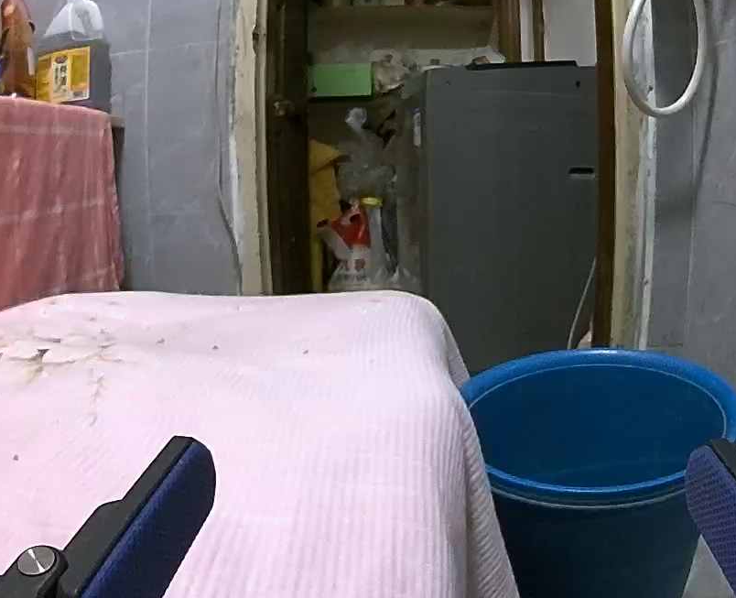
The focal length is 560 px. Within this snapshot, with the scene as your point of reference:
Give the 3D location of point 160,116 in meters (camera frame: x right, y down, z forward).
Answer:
(-0.375, -0.315, 0.915)

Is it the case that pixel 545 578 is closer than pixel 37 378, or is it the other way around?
pixel 37 378

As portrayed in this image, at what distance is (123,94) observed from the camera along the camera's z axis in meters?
0.902

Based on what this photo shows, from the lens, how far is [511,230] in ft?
4.396

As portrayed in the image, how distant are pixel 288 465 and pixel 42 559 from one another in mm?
181

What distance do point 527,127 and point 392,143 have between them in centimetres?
63.4

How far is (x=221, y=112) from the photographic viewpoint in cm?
92.1

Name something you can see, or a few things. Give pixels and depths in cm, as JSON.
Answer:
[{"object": "blue bucket", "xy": [596, 493], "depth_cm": 33.9}]

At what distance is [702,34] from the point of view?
76.0cm

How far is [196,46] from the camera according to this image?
2.922ft

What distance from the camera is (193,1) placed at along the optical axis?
87.0 centimetres

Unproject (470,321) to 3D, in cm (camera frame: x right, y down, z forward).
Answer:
(25.5, 5.8, 139.5)

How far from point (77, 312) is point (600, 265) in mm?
977

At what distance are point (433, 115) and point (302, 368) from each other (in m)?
1.050

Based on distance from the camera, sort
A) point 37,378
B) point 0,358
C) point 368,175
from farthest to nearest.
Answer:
point 368,175, point 0,358, point 37,378

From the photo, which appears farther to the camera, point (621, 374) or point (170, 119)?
point (170, 119)

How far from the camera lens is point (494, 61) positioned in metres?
2.042

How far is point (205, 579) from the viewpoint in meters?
0.180
